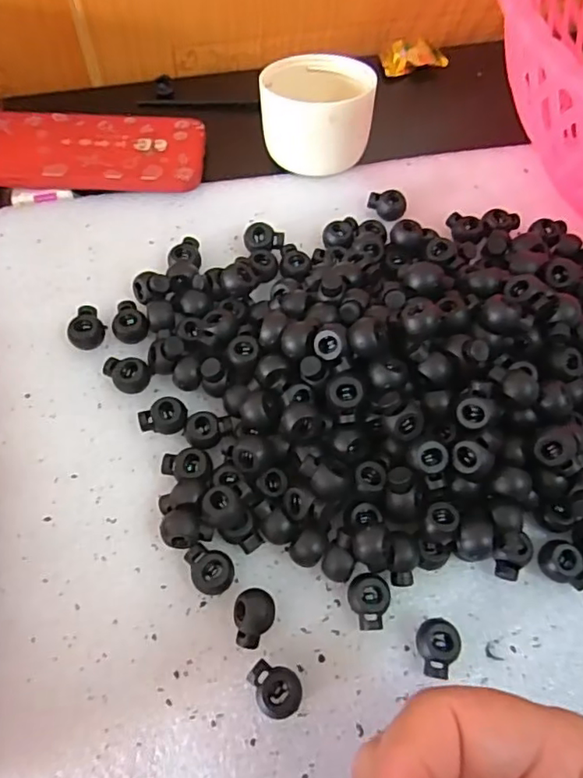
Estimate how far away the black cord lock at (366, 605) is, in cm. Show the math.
Edge pixels: (368, 572), (368, 630)
True span ≈ 2.5 cm
Span in pixels = 630 - 572 = 58 px
Focal length ≈ 560 px
Depth = focal length * true span / span in pixels = 560 * 2.5 / 58 = 24.1 cm
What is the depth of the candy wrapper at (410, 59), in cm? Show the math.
Edge pixels: (382, 71), (447, 57)
True span ≈ 4.8 cm
Span in pixels = sqrt((447 - 382)^2 + (71 - 57)^2) = 66 px
Depth = focal length * true span / span in pixels = 560 * 4.8 / 66 = 40.7 cm
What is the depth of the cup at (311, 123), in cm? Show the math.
Edge pixels: (318, 53), (318, 177)
True span ≈ 7.5 cm
Span in pixels = 177 - 53 = 124 px
Depth = focal length * true span / span in pixels = 560 * 7.5 / 124 = 33.9 cm
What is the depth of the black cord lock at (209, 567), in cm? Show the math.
Edge pixels: (202, 545), (202, 594)
True span ≈ 2.1 cm
Span in pixels = 594 - 545 = 49 px
Depth = focal length * true span / span in pixels = 560 * 2.1 / 49 = 24.0 cm
